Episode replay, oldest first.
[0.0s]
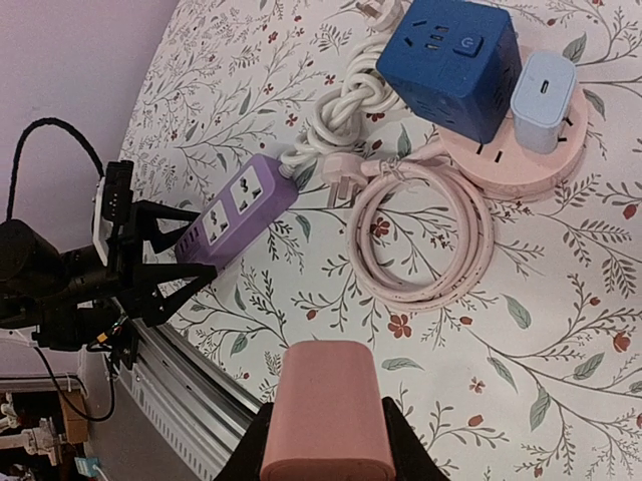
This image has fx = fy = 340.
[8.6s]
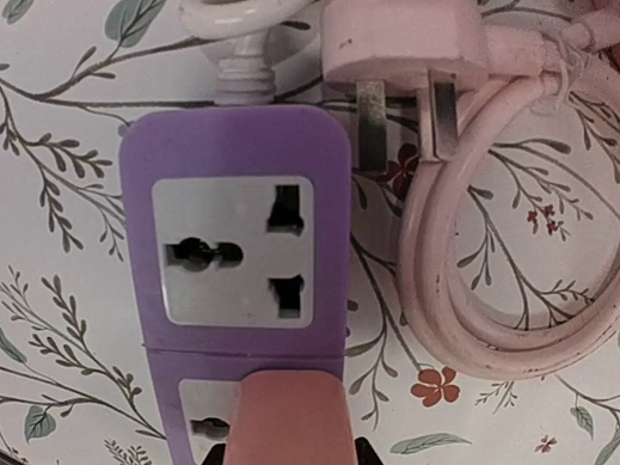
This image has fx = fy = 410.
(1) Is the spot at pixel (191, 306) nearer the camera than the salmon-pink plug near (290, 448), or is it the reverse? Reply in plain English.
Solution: The salmon-pink plug near (290, 448) is closer to the camera.
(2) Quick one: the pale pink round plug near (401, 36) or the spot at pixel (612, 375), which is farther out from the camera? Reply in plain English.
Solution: Looks like the spot at pixel (612, 375).
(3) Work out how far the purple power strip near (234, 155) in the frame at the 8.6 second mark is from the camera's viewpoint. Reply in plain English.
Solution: About 79 millimeters.
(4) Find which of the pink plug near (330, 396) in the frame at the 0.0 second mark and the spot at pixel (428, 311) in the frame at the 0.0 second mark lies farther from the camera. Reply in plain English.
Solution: That's the spot at pixel (428, 311) in the frame at the 0.0 second mark.
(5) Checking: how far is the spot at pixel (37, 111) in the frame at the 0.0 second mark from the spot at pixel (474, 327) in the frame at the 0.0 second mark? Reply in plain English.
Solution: roughly 758 millimeters
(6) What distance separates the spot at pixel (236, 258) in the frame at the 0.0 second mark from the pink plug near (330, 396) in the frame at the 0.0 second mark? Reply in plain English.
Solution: About 286 millimeters apart.
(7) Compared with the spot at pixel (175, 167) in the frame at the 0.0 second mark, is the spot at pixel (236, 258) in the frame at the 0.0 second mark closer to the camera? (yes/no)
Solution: Yes.
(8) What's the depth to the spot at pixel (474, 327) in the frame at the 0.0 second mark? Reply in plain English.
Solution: Estimated at 204 millimeters.
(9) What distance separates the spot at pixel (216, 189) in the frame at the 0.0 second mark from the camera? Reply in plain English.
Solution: Close to 377 millimeters.
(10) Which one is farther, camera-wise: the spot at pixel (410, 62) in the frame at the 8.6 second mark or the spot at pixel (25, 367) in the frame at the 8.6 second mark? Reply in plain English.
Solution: The spot at pixel (25, 367) in the frame at the 8.6 second mark is further away.
